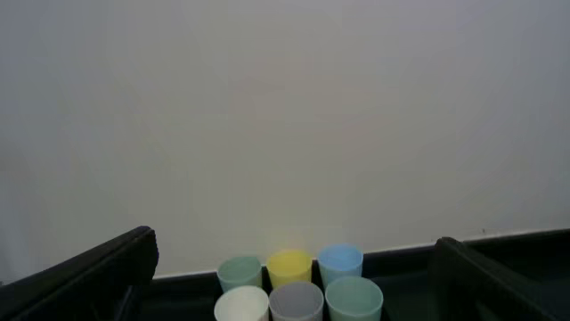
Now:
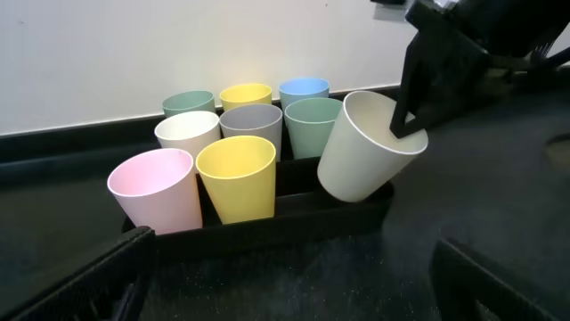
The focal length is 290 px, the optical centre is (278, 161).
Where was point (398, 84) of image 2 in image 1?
[428, 248]
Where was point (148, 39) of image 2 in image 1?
[210, 219]
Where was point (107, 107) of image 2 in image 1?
[169, 269]
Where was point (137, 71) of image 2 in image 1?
[198, 242]
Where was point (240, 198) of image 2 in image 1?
out of view
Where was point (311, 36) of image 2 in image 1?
[345, 214]
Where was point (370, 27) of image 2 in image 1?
[396, 204]
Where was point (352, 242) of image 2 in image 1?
out of view
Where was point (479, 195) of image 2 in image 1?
out of view
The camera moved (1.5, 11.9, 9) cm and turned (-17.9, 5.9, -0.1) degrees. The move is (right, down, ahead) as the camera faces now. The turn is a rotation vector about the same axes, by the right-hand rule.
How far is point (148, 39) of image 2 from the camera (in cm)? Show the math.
Match in image 1: (210, 219)
Lens distortion: small
Corrected for the turn = (210, 219) rotated by (17.9, -5.9, 0.1) degrees = (178, 128)
Shift in y = 128 - 39 = 89 px
Pixels from centre = 128 - 161 = -33 px
Depth = (focal length * move down - pixels from centre * move ahead) / shift = (290 * 11.9 - (-33) * 9) / 89 = (3451 - (-297)) / 89 = 3748 / 89 = 42.1 cm
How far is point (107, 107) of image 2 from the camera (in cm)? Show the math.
Match in image 1: (169, 269)
Lens distortion: small
Corrected for the turn = (169, 269) rotated by (17.9, -5.9, 0.1) degrees = (141, 176)
Shift in y = 176 - 107 = 69 px
Pixels from centre = 176 - 161 = 15 px
Depth = (focal length * move down - pixels from centre * move ahead) / shift = (290 * 11.9 - 15 * 9) / 69 = (3451 - 135) / 69 = 3316 / 69 = 48.1 cm
